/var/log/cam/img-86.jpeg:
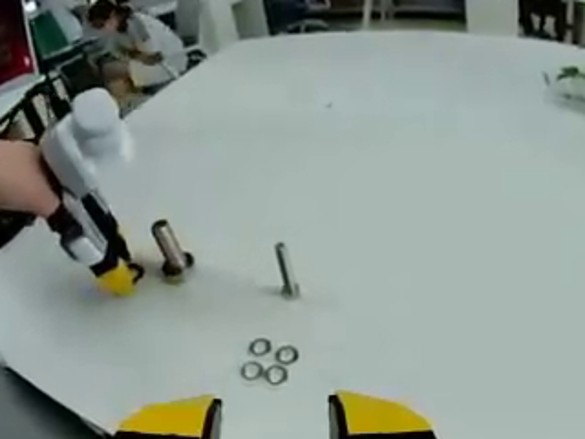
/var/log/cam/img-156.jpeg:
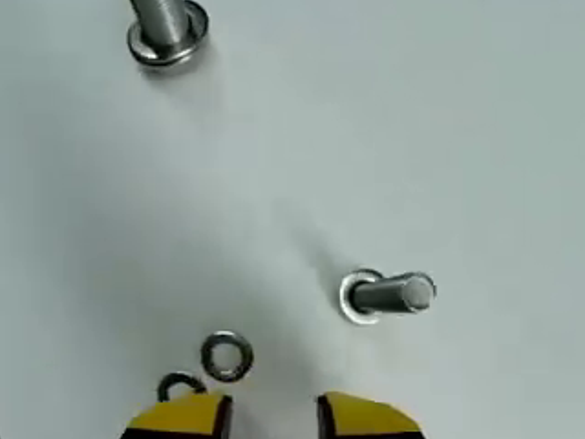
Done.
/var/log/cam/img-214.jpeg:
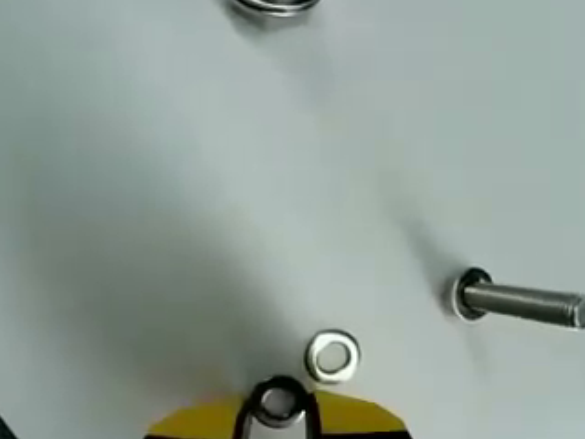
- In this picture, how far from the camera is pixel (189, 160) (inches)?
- 4.8 inches.
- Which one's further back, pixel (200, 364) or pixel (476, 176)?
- Pixel (476, 176).
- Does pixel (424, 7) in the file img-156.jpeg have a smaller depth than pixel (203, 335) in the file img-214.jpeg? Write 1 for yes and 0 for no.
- 0
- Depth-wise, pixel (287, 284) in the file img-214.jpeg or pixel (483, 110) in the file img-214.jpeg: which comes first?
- Pixel (287, 284) in the file img-214.jpeg.
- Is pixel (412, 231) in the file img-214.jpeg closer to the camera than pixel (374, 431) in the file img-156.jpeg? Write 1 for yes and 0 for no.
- 0
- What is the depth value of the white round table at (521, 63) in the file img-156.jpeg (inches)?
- 7.0 inches.
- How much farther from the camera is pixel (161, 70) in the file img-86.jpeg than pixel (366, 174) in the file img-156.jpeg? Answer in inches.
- 78.8 inches.
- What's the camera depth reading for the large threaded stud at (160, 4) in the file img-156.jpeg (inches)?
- 4.8 inches.
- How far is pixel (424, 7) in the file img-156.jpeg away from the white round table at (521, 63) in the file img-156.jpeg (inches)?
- 2.5 inches.
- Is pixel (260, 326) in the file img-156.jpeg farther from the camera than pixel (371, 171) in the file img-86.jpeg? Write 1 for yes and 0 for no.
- 0
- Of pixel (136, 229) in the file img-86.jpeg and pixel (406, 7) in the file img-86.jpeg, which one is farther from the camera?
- Pixel (406, 7) in the file img-86.jpeg.
